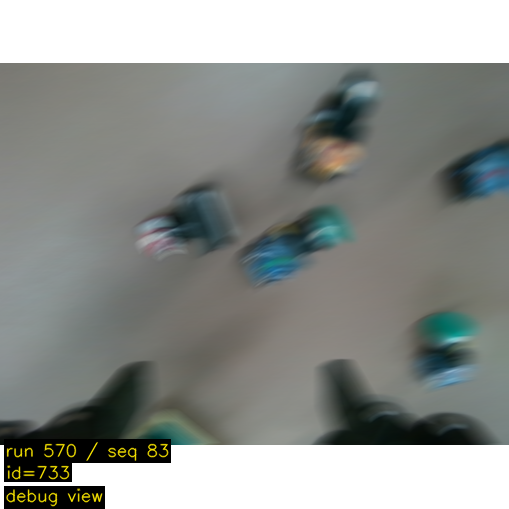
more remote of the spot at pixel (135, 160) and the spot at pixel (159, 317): spot at pixel (159, 317)
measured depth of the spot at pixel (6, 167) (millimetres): 227
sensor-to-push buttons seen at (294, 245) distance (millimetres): 249
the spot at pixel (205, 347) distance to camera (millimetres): 301
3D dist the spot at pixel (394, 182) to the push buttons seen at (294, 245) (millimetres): 114
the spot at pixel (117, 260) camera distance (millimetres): 261
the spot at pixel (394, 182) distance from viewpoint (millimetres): 277
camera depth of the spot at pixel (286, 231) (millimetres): 249
